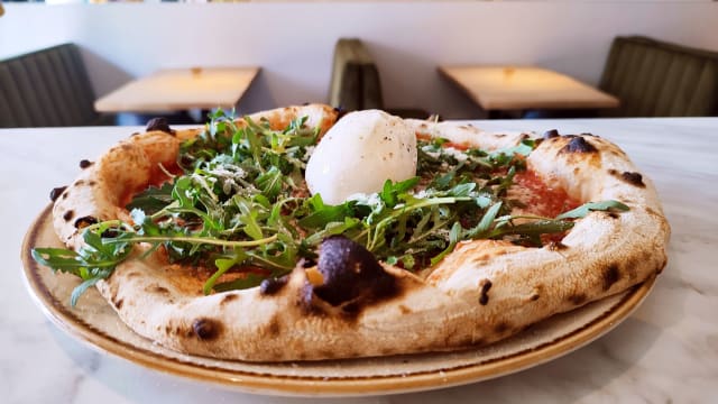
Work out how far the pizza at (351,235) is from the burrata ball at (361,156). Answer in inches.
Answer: approx. 3.2 inches
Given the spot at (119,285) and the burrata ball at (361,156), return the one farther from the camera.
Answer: the burrata ball at (361,156)
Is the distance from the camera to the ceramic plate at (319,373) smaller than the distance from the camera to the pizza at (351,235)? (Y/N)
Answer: Y
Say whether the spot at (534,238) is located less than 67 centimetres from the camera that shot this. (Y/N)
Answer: Y
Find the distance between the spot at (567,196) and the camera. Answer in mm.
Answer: approx. 470 millimetres
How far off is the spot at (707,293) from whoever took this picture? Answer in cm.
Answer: approx. 39.8 centimetres
